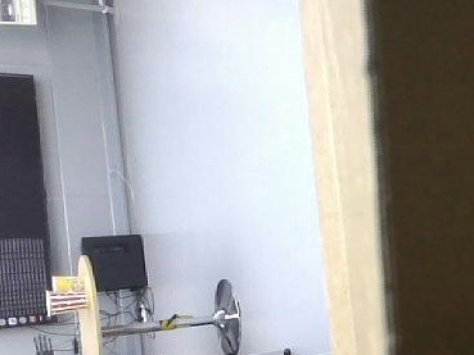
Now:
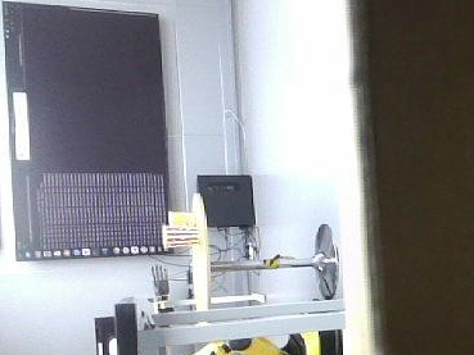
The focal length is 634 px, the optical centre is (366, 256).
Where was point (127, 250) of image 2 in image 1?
[4, 322]
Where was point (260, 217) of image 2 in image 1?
[152, 277]
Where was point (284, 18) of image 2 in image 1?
[170, 76]
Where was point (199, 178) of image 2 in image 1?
[84, 241]
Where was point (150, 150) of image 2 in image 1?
[28, 214]
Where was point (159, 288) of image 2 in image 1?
out of view
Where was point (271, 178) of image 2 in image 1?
[164, 237]
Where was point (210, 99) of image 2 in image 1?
[93, 158]
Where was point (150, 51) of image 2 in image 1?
[26, 112]
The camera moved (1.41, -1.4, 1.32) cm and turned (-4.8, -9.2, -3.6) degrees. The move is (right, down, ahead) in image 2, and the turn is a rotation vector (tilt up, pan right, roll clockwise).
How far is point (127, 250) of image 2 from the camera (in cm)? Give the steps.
Match in image 1: (4, 322)
Lens distortion: too large to triangulate
Estimated depth ≈ 434.4 cm
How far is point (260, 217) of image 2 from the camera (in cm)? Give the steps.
Match in image 1: (152, 277)
Lens distortion: small
Without the rotation = (152, 277) rotated by (4.8, 9.2, 3.6) degrees = (261, 214)
Shift in y = 214 - 217 = -3 px, too small to triangulate
Estimated depth ≈ 451.9 cm
